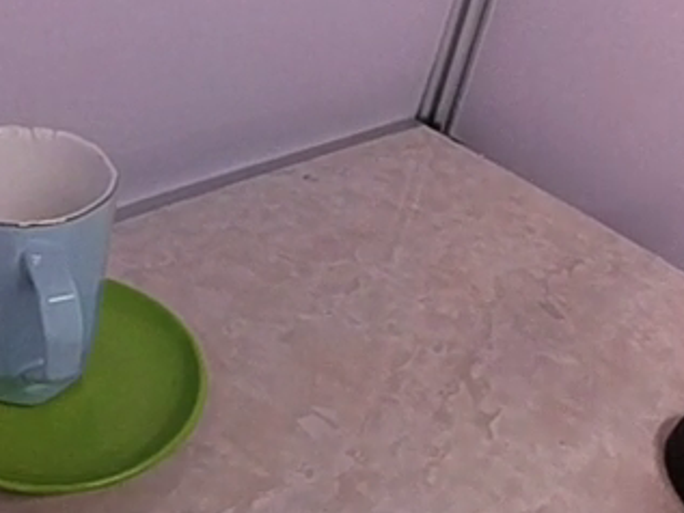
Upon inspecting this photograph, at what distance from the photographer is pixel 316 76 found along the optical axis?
2.076 ft

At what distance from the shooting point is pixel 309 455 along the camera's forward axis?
0.360 meters

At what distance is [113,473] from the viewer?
313 millimetres

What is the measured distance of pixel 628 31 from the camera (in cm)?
66.6

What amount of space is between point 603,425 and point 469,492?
11.5 centimetres

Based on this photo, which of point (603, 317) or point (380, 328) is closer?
point (380, 328)

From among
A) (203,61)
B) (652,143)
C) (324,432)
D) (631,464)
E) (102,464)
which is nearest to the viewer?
(102,464)

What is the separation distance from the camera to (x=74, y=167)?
0.326 meters

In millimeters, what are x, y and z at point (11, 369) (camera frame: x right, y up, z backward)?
(-142, -48, -306)

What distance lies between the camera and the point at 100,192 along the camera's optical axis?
1.029 feet

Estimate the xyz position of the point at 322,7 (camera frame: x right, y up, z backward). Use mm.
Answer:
(-16, 199, -590)

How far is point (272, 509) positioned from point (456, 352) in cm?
17.1

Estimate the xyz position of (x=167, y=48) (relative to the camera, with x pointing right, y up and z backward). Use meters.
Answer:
(-0.116, 0.138, -0.487)

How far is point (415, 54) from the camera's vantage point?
74.4 centimetres

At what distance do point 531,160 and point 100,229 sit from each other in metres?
0.571

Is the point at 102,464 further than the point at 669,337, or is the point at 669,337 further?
the point at 669,337

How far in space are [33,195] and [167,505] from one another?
152mm

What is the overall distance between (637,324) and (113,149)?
15.45 inches

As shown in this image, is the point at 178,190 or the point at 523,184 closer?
the point at 178,190

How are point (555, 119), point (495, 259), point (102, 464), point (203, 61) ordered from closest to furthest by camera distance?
point (102, 464) < point (203, 61) < point (495, 259) < point (555, 119)

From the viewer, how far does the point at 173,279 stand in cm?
45.3

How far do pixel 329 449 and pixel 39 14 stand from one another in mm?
286

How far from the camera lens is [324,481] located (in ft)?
1.146
